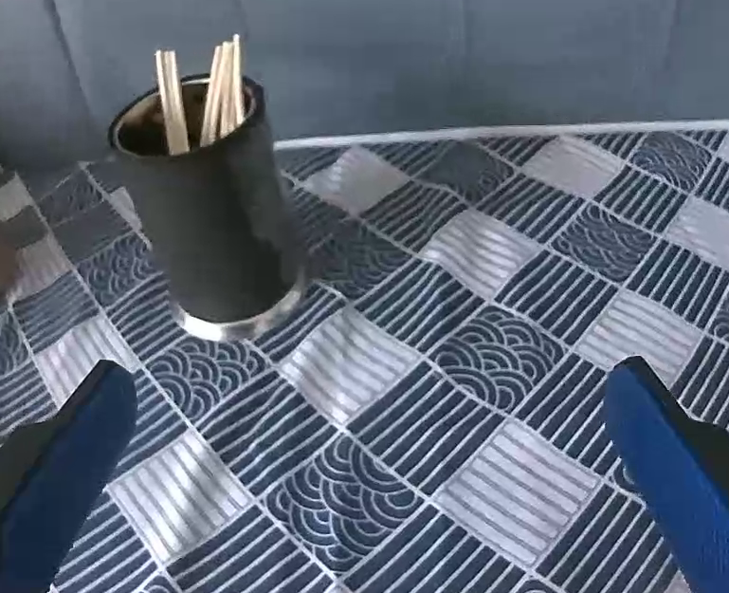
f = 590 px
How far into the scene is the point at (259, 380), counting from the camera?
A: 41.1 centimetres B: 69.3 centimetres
A
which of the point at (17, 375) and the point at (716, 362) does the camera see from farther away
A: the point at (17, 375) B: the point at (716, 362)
A
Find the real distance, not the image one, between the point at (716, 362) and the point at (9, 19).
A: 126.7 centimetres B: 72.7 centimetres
B
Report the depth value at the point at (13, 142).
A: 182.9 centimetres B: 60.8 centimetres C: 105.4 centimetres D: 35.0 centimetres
B
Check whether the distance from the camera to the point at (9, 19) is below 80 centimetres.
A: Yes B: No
A
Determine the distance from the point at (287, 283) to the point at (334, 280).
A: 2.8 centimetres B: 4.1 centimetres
B
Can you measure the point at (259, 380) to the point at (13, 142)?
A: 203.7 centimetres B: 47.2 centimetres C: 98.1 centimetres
B
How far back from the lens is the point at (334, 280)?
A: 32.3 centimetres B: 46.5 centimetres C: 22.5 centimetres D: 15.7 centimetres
B
